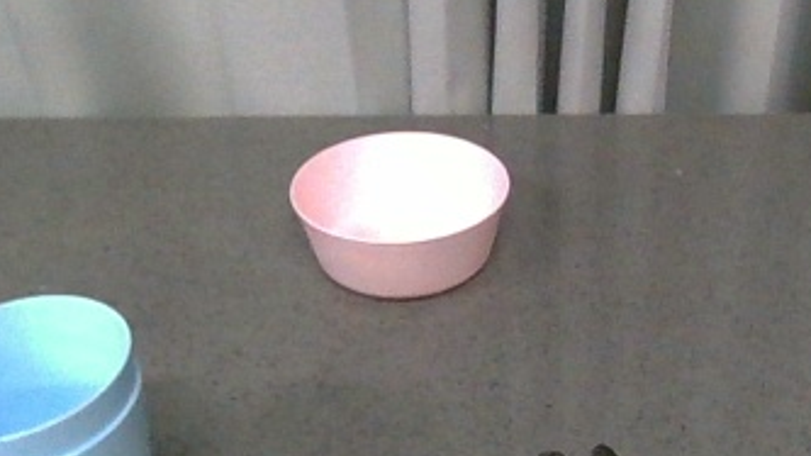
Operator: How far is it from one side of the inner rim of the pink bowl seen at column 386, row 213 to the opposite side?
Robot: around 11 centimetres
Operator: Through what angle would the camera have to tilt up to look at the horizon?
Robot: around 31°
